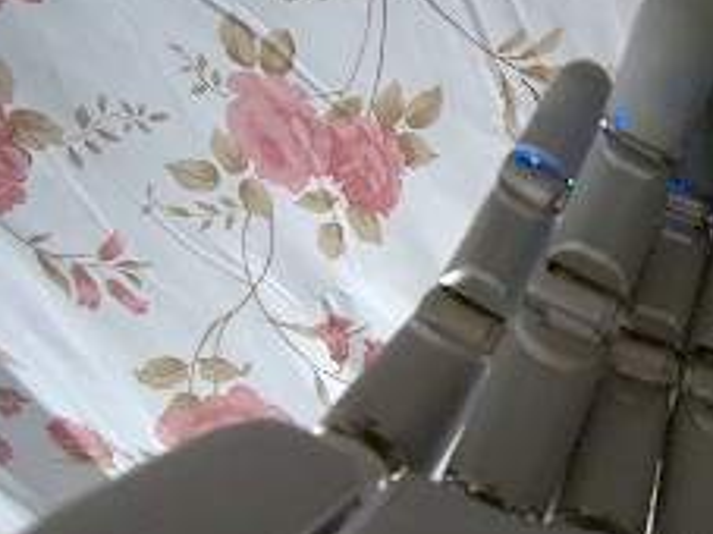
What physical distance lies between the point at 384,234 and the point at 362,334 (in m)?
0.064

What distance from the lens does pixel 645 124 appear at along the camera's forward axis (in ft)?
0.340

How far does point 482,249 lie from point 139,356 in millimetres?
384

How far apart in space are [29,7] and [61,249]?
11.0 cm

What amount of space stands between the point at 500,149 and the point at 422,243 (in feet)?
0.228

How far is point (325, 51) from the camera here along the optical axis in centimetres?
39.1

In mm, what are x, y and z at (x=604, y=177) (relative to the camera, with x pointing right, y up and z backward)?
(38, 14, -106)

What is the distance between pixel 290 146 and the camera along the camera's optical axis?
412 millimetres

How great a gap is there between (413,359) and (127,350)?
38.8 centimetres

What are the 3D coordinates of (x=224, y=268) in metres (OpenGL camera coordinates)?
(-0.067, -0.003, -0.444)

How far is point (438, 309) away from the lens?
0.364ft

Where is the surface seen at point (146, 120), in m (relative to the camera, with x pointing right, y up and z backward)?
(-0.095, 0.064, -0.416)

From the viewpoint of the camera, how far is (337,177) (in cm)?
41.6

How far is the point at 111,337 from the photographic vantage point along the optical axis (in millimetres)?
466

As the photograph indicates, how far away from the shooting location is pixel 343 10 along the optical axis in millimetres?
382

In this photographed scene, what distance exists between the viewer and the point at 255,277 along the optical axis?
1.457ft

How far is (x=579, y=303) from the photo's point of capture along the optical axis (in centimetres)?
10.1
